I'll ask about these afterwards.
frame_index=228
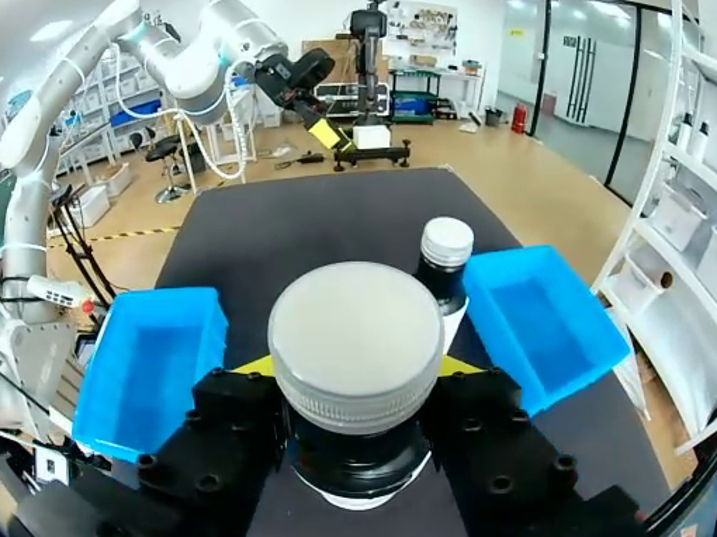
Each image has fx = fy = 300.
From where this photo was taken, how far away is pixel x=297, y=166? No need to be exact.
258cm
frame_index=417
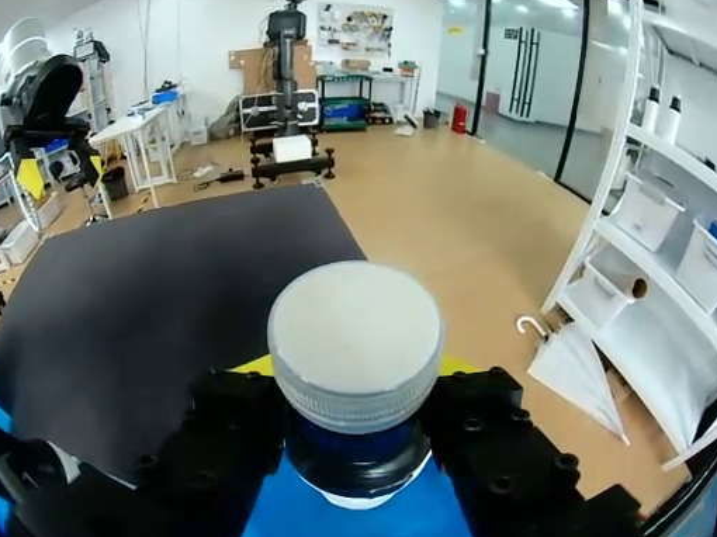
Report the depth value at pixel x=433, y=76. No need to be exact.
397cm
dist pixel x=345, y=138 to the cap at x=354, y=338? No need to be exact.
356cm
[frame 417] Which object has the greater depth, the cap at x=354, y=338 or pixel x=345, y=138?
Pixel x=345, y=138
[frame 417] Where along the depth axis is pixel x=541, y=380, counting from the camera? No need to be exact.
100cm
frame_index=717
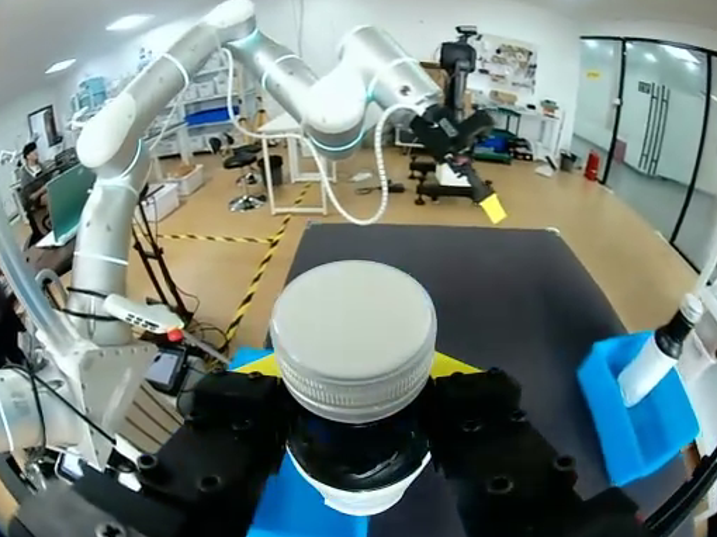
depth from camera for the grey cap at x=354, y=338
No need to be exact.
7cm
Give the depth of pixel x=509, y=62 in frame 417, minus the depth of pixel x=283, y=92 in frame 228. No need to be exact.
233cm
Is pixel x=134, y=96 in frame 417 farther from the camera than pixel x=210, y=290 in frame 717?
Yep
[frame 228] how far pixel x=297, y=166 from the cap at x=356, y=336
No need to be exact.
274cm
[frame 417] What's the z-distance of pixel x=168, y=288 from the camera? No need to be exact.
34cm
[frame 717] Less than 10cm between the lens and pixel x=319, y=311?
Yep
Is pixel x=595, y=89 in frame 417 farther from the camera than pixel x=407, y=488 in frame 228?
Yep
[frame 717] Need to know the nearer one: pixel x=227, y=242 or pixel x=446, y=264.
Pixel x=446, y=264
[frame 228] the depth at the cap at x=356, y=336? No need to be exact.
7cm
